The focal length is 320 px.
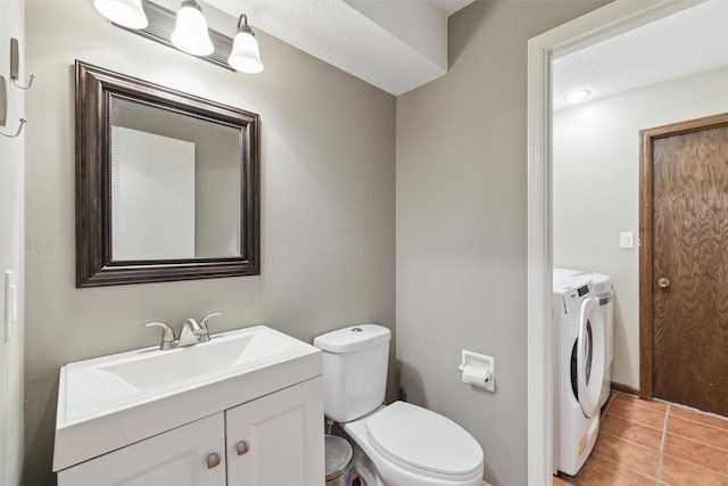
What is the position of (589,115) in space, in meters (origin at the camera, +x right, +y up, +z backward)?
(1.90, 1.07, -2.68)

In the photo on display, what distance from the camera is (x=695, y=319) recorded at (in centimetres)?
227

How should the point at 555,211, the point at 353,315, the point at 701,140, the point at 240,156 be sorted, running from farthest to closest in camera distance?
the point at 555,211 → the point at 701,140 → the point at 353,315 → the point at 240,156

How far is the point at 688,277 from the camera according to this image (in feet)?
7.49

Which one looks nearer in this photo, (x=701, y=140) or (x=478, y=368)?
(x=478, y=368)

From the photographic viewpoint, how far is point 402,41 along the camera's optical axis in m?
1.47

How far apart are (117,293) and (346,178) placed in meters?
1.12

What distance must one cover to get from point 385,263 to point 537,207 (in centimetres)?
89

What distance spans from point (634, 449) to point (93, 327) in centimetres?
281

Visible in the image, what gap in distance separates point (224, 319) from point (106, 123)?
2.65 ft

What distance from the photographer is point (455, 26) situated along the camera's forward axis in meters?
1.70

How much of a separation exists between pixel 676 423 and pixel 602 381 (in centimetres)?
77

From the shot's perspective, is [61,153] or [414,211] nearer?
[61,153]

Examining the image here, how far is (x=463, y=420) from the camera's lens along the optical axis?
1.68 metres

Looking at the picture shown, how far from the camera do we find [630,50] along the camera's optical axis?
1.93 m

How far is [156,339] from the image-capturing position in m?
1.17

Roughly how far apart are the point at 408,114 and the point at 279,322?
1405 mm

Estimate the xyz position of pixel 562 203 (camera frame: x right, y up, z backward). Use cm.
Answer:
(177, 36, -285)

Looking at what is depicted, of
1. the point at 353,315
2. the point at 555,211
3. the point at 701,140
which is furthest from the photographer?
the point at 555,211

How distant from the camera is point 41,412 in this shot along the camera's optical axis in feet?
3.14

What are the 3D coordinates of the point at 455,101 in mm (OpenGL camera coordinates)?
(490, 754, -1708)

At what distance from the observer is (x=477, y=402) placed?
162cm

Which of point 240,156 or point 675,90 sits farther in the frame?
point 675,90
